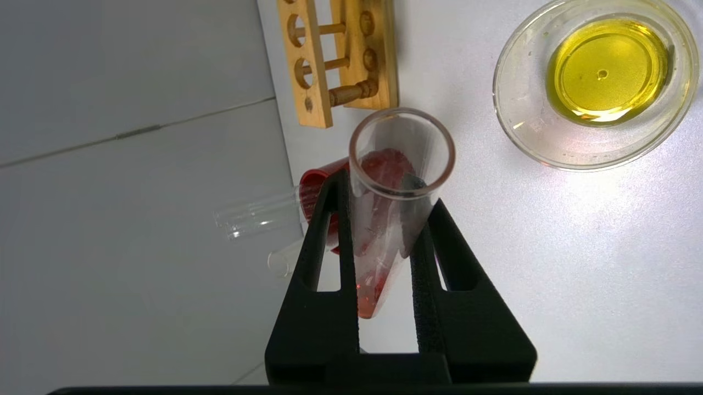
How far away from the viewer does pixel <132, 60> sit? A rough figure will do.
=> approx. 37 centimeters
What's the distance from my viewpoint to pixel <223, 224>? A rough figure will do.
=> approx. 49 centimeters
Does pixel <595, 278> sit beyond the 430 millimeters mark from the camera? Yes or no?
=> no
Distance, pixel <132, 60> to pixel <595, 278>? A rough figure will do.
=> approx. 46 centimeters
